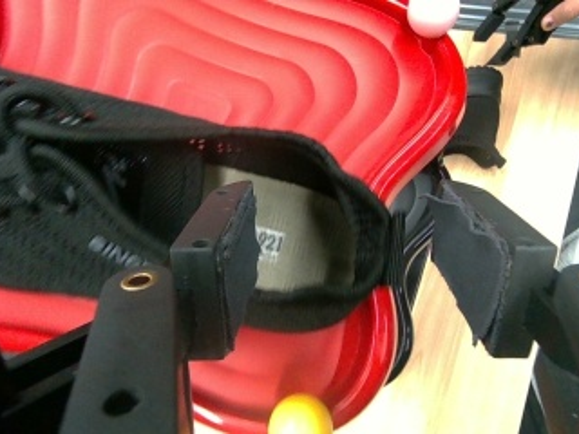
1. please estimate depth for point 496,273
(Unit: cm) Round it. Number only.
8
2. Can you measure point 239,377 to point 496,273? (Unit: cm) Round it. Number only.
15
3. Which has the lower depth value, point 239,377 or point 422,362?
point 239,377
